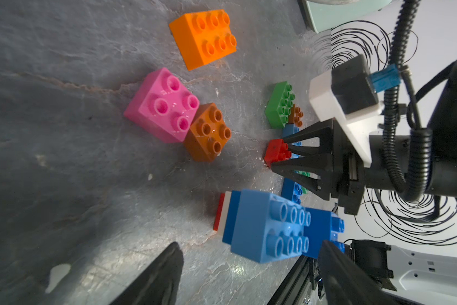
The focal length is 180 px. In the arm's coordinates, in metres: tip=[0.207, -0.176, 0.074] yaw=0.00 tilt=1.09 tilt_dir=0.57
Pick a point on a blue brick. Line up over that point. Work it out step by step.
Blue brick: at (268, 239)
Going straight down, the gripper lands at: (249, 246)
Gap right in the image ≈ 0.003 m
Gap up in the image ≈ 0.005 m
Image right, in the arm's axes = (cos(yaw), sin(yaw)) = (cos(0.00), sin(0.00)) = (1.000, 0.000)
Image up, in the arm's axes = (-sin(yaw), cos(yaw)) = (0.000, 1.000)
Move = gap right × image right + gap up × image up = 0.003 × (1.000, 0.000) + 0.005 × (0.000, 1.000) = (0.003, 0.005) m
Target = tip + move = (0.207, -0.176) + (0.003, 0.005) = (0.210, -0.171) m
Distance to move = √(0.003² + 0.005²) = 0.006 m
Already lined up (within 0.02 m)? 0.006 < 0.02, so yes
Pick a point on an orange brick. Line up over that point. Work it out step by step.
Orange brick: at (205, 40)
Going straight down, the gripper lands at: (249, 246)
Gap right in the image ≈ 0.016 m (measured parallel to the ground, though from here the point appears left of the landing spot)
Gap up in the image ≈ 0.124 m
Image right, in the arm's axes = (cos(yaw), sin(yaw)) = (cos(0.00), sin(0.00)) = (1.000, 0.000)
Image up, in the arm's axes = (-sin(yaw), cos(yaw)) = (0.000, 1.000)
Move = gap right × image right + gap up × image up = 0.016 × (1.000, 0.000) + 0.124 × (0.000, 1.000) = (0.016, 0.124) m
Target = tip + move = (0.207, -0.176) + (0.016, 0.124) = (0.223, -0.052) m
Distance to move = √(0.016² + 0.124²) = 0.125 m
Already lined up (within 0.02 m)? 0.125 ≥ 0.02, so no
